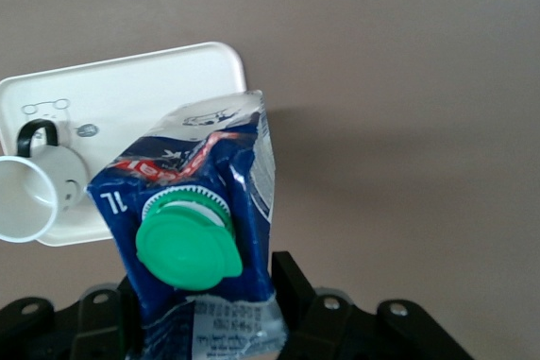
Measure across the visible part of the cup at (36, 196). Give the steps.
Physical size ≈ 8.7 cm
Opposite edges: (0, 156), (57, 219)
Size in the image = sqrt((57 - 0)^2 + (219 - 156)^2) = 85 px
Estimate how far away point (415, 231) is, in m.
0.475
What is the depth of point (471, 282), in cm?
48.7
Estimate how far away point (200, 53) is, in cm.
43.5
